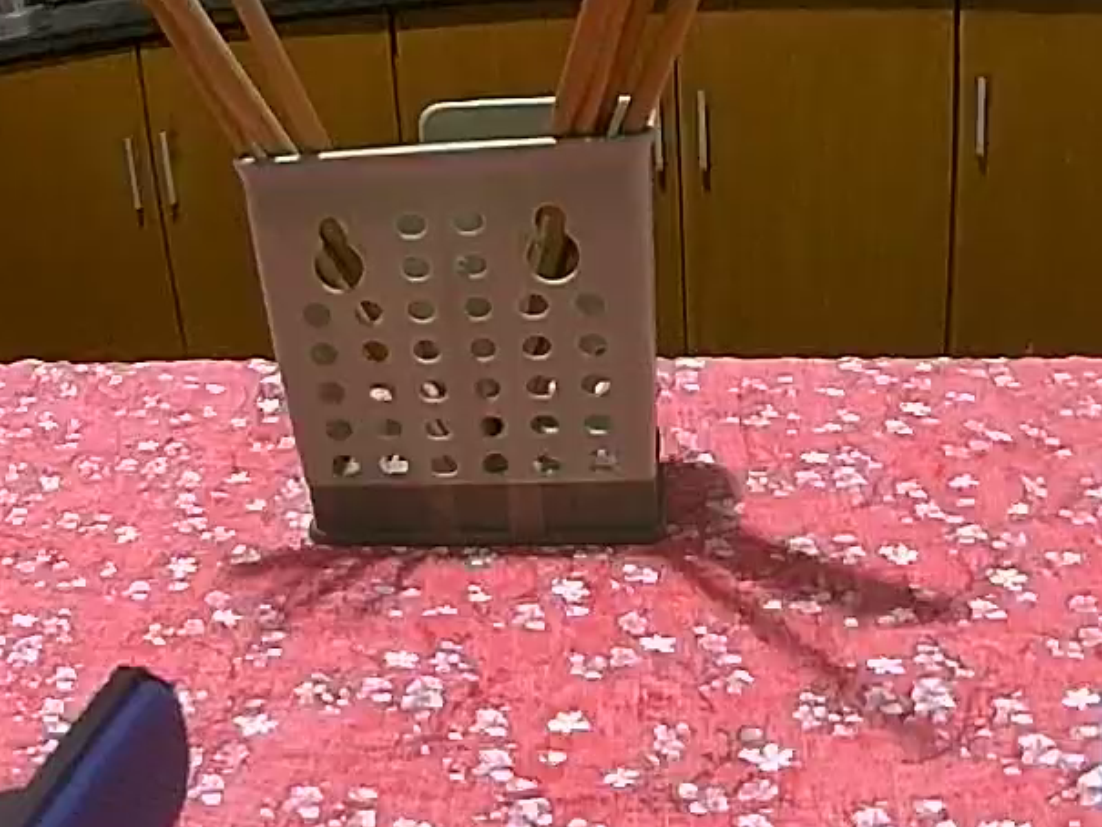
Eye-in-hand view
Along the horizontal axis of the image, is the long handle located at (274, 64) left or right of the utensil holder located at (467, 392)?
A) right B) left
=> B
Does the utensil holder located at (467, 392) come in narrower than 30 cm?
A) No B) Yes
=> B
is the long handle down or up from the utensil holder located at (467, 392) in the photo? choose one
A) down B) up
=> B
